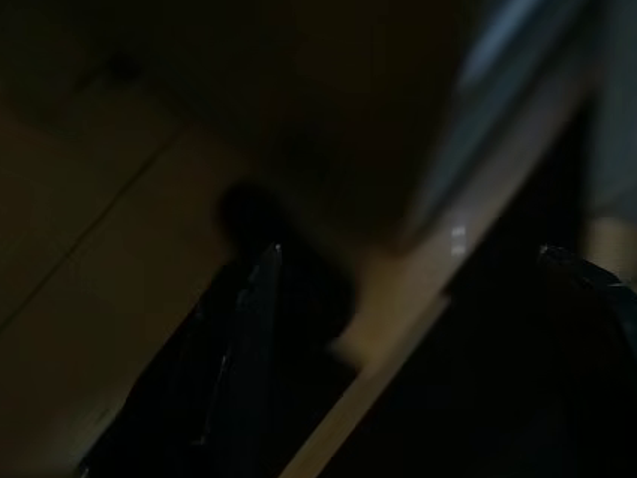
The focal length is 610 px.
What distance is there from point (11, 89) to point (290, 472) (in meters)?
0.617

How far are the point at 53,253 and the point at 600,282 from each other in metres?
0.737

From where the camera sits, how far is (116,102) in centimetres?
80.2

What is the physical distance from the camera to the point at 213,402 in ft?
0.240

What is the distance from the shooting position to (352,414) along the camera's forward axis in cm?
65.3

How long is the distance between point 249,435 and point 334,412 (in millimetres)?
599

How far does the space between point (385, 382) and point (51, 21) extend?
2.135 ft

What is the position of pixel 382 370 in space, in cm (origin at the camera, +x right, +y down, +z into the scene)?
(7.0, 14.1, 65.9)

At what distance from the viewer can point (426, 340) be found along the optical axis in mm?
661

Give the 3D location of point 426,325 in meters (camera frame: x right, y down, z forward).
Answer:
(0.119, 0.095, 0.664)

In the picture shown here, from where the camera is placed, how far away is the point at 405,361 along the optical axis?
25.94 inches

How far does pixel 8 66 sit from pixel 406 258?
60.6cm

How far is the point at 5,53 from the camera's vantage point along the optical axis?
84.4 centimetres

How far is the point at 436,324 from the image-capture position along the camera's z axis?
2.177 ft

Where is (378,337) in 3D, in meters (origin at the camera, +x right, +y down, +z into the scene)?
(0.066, 0.107, 0.666)

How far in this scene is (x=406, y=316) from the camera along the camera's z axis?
66.7 centimetres

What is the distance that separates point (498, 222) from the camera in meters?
0.675
